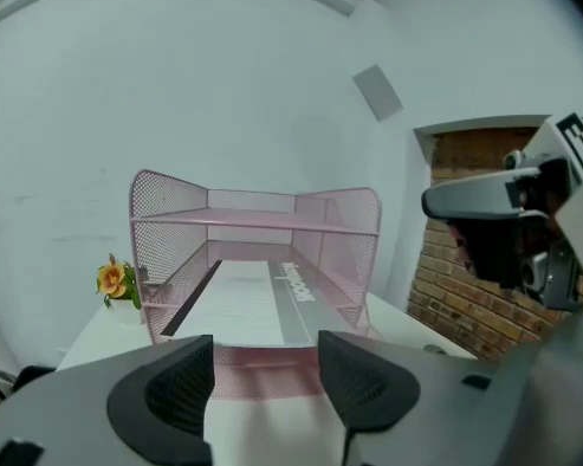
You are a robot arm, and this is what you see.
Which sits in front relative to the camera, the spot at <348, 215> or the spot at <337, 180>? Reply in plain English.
From the camera's viewpoint, the closer of the spot at <348, 215> and the spot at <337, 180> is the spot at <348, 215>.

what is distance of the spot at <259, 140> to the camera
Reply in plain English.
The depth at the spot at <259, 140> is 0.541 m.

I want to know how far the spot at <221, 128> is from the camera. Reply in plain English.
The spot at <221, 128> is at a depth of 0.483 m.

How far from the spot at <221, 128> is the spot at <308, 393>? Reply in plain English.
In the real scene, the spot at <308, 393> and the spot at <221, 128> are separated by 0.665 m, point to point.

